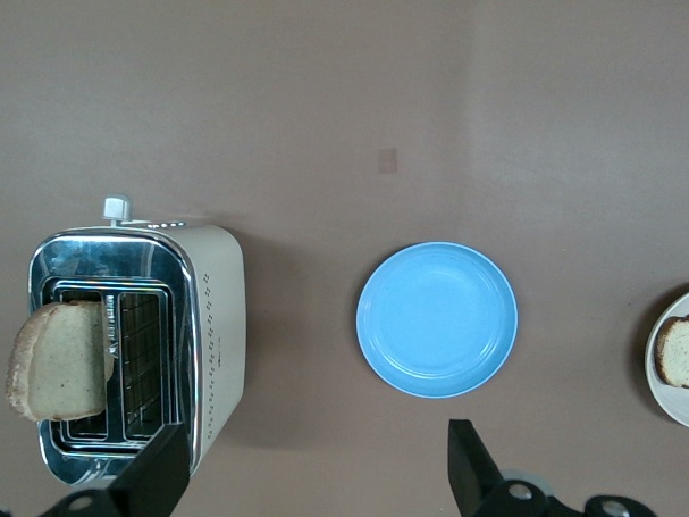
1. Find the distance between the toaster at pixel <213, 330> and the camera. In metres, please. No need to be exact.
The camera is 0.43m from the toaster at pixel <213, 330>.
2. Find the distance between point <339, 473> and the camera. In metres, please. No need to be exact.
The camera is 0.59m from point <339, 473>.
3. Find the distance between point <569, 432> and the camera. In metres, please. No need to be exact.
The camera is 0.58m from point <569, 432>.
